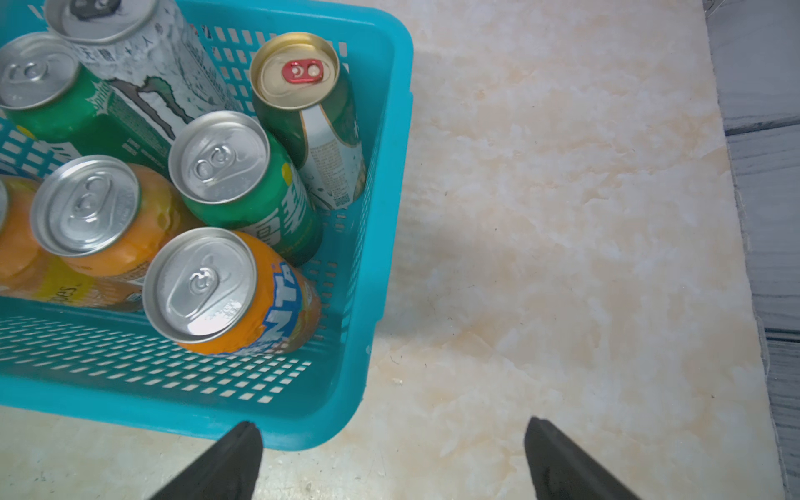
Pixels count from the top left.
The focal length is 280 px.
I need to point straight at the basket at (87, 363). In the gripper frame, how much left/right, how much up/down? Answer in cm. left 18.3, down 3.5
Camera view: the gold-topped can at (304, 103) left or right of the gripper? left
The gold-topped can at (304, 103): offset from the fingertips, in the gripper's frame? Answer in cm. left 5.4, up 9.3, forward 12.0
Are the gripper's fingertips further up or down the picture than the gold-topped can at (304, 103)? down
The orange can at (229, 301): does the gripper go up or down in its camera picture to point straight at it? up
